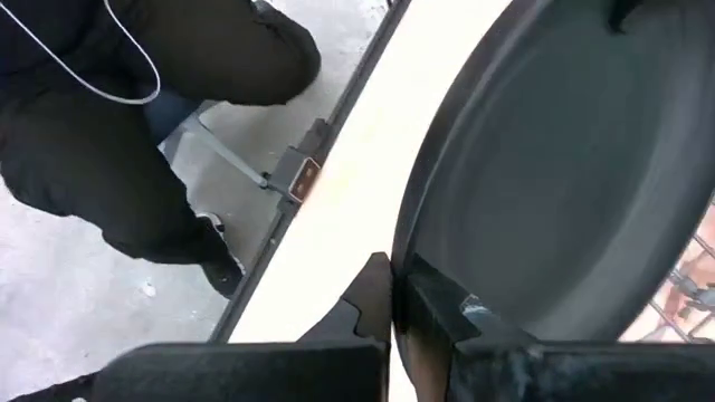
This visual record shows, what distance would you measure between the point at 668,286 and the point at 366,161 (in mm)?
313

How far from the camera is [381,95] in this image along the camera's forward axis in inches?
16.28

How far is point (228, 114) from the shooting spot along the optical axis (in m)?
1.26

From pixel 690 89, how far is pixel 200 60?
57.9 centimetres

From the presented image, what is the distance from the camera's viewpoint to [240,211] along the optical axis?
3.946 feet

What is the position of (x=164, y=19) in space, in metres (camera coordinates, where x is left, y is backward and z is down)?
(0.280, -0.518, -0.264)

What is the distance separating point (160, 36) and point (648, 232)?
0.61 meters

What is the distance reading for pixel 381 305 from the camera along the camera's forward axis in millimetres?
70

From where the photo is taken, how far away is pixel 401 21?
0.43 metres

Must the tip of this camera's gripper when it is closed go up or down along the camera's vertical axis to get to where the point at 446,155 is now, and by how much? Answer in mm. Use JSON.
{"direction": "up", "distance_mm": 29}

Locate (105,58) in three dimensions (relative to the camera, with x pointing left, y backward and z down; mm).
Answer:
(370, -524, -210)

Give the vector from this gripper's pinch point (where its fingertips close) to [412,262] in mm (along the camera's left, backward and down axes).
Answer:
(-3, 15, -3)

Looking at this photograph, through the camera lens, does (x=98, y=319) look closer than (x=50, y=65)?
No

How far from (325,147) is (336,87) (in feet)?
2.98

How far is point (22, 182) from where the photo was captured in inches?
20.12

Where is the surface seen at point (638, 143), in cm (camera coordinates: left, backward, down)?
(-11.2, -14.4, -2.4)

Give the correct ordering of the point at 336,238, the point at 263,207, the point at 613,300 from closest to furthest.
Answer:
the point at 613,300 → the point at 336,238 → the point at 263,207

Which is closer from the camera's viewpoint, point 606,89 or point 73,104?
point 606,89

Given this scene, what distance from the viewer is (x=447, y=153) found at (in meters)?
0.09

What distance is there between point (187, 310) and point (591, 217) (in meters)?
1.29

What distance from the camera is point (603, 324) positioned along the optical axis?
0.17 m

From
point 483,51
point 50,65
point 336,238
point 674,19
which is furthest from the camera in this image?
point 50,65

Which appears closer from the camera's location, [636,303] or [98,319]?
[636,303]

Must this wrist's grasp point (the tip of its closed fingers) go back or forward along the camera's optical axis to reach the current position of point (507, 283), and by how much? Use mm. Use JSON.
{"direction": "forward", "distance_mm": 34}

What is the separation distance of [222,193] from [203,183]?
0.266 feet

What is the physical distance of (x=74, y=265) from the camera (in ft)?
4.23

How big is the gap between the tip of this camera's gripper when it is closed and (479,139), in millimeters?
46
